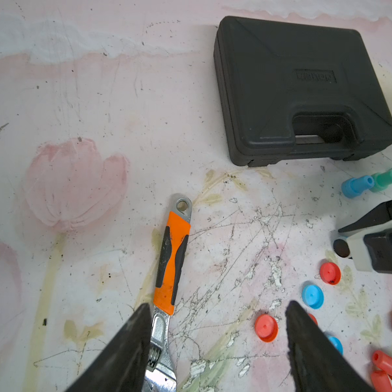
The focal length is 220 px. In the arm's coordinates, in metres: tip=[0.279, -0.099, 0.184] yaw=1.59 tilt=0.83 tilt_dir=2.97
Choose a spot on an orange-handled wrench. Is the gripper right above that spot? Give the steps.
Orange-handled wrench: pixel (171, 268)
Spot straight below the gripper: (189, 290)
Offset right in the image: about -0.022 m
Offset up in the image: about 0.021 m
Image right, in the arm's axes = (cos(yaw), sin(yaw)) = (cos(1.59), sin(1.59)) = (-0.019, 1.000)
Image up, in the arm's axes = (-sin(yaw), cos(yaw)) = (-1.000, -0.019)
Move = offset right * image right + offset up * image up = -0.022 * (-0.019, 1.000) + 0.021 * (-1.000, -0.019) = (-0.021, -0.022) m
Goal = tip + move = (0.279, -0.099) + (-0.021, -0.022) = (0.258, -0.121) m
Distance to move = sqrt((-0.021)^2 + (-0.022)^2) = 0.030 m
Lined up (within 0.02 m)? 0.030 >= 0.02, so no
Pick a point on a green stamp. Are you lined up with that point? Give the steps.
Green stamp: pixel (386, 179)
Spot straight below the gripper: (189, 290)
Offset right in the image: about 0.278 m
Offset up in the image: about 0.139 m
Image right, in the arm's axes = (cos(yaw), sin(yaw)) = (cos(1.59), sin(1.59)) = (-0.019, 1.000)
Image up, in the arm's axes = (-sin(yaw), cos(yaw)) = (-1.000, -0.019)
Move = offset right * image right + offset up * image up = 0.278 * (-0.019, 1.000) + 0.139 * (-1.000, -0.019) = (-0.144, 0.275) m
Goal = tip + move = (0.279, -0.099) + (-0.144, 0.275) = (0.135, 0.176) m
Distance to move = sqrt((-0.144)^2 + 0.275^2) = 0.310 m
Lined up (within 0.02 m)? 0.310 >= 0.02, so no
